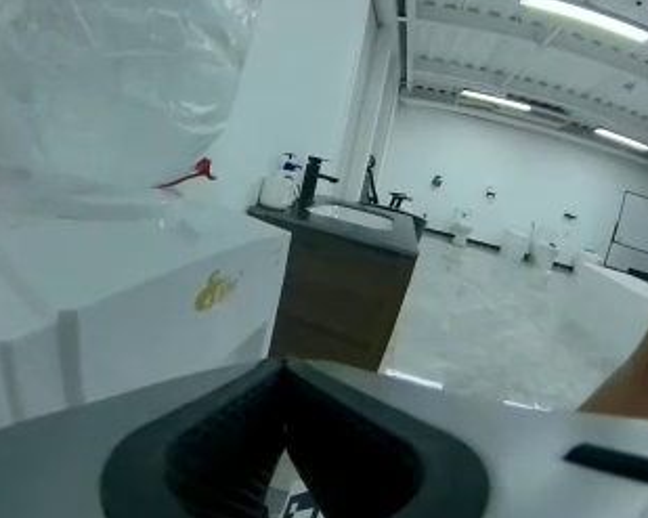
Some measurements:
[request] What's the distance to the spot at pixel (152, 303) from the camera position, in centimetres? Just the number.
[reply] 16.0
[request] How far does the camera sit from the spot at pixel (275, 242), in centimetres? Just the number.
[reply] 30.6
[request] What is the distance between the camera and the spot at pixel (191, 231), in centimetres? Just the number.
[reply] 22.8
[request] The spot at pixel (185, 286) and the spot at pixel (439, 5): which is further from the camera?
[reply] spot at pixel (439, 5)
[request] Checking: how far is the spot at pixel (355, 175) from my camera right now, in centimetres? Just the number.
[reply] 333.9
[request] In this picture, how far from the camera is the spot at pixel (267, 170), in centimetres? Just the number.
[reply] 90.1
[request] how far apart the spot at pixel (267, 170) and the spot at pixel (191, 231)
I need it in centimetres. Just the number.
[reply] 71.8
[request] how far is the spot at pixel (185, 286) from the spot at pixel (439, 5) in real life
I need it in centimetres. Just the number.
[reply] 401.6
